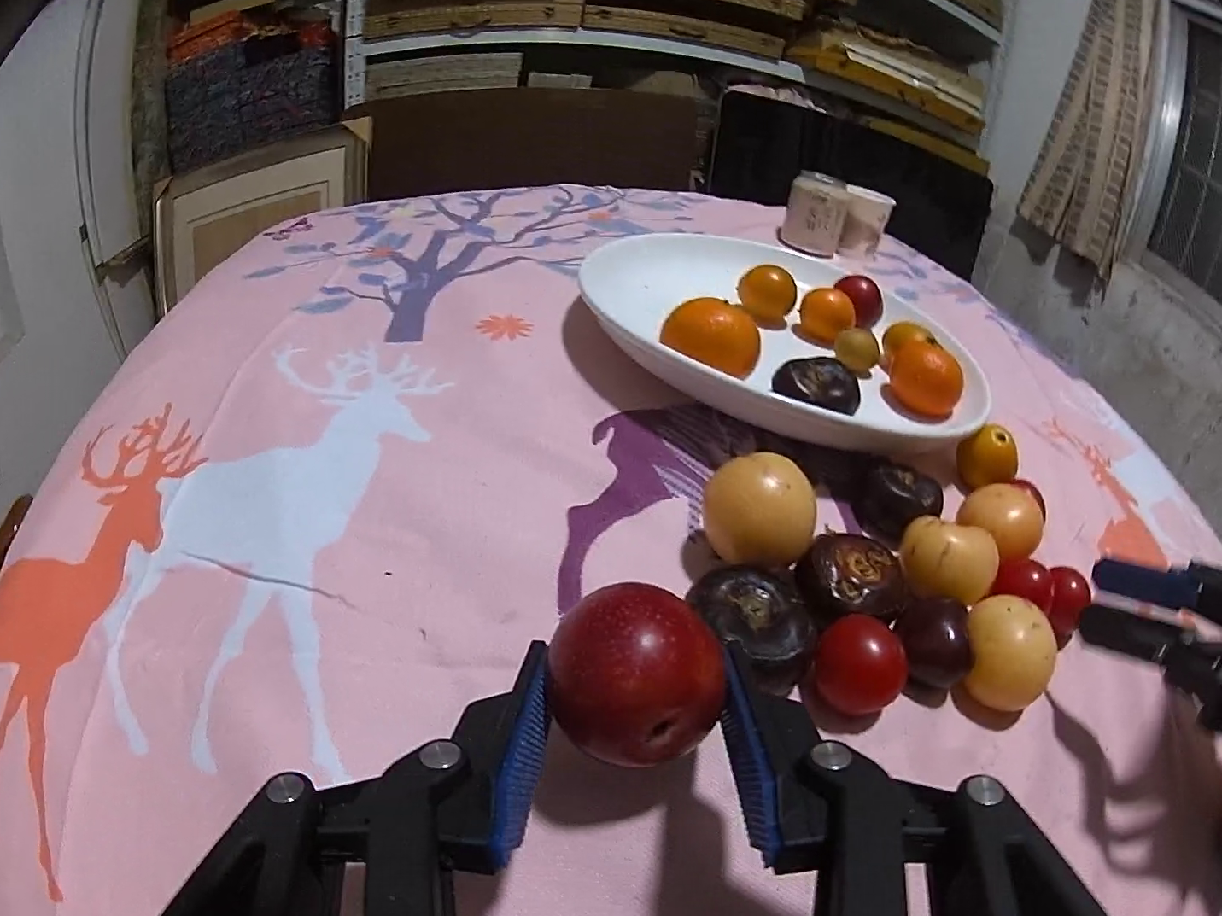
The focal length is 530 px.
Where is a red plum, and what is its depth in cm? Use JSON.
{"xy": [638, 674], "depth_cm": 9.3}
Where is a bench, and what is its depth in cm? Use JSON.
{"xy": [369, 563], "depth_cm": 16.3}
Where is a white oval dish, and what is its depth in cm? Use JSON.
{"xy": [642, 282], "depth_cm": 32.5}
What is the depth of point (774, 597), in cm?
15.3
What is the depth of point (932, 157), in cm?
108.9
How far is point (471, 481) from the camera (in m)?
0.20
